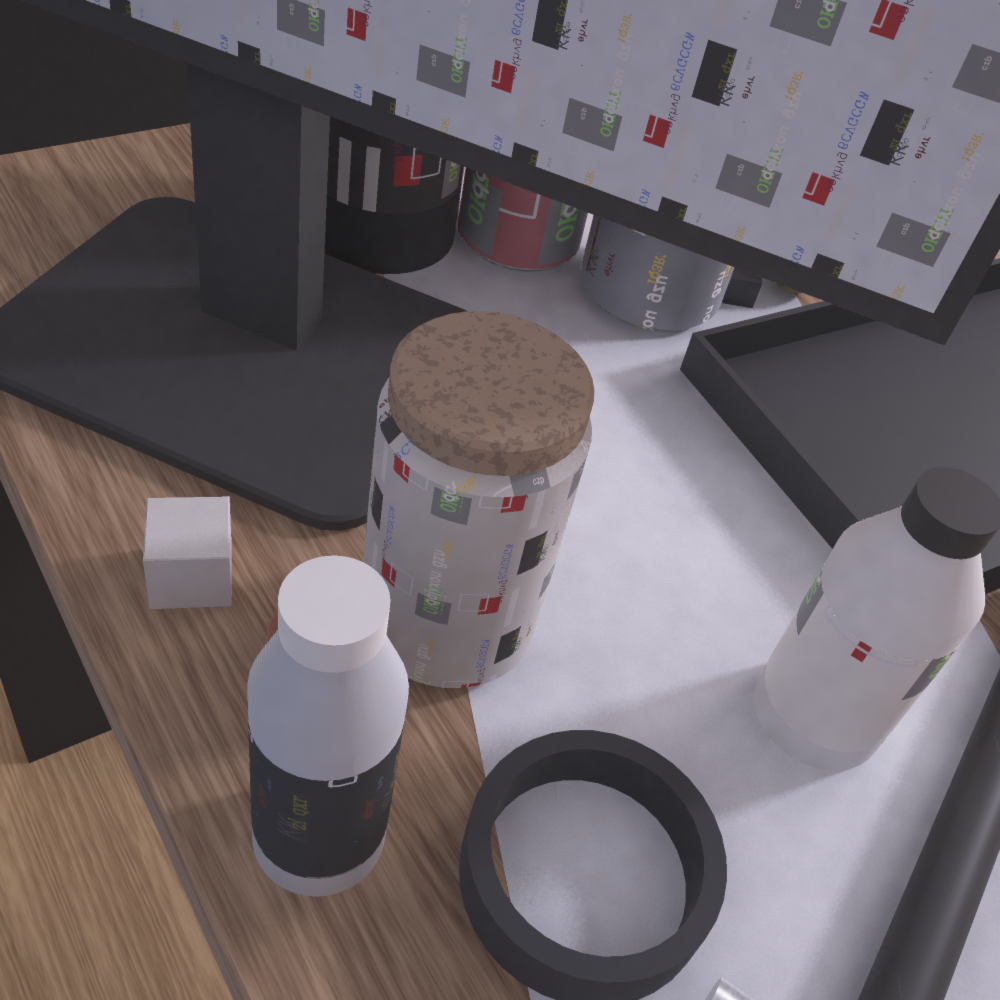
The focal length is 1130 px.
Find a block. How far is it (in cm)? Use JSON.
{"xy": [742, 289], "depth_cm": 65.0}
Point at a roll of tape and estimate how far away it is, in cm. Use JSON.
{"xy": [646, 789], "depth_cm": 42.6}
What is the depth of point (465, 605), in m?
0.408
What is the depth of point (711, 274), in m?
0.602
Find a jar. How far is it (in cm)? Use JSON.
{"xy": [474, 489], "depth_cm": 36.4}
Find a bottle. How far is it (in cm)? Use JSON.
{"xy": [325, 728], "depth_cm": 31.5}
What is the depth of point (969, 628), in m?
0.393
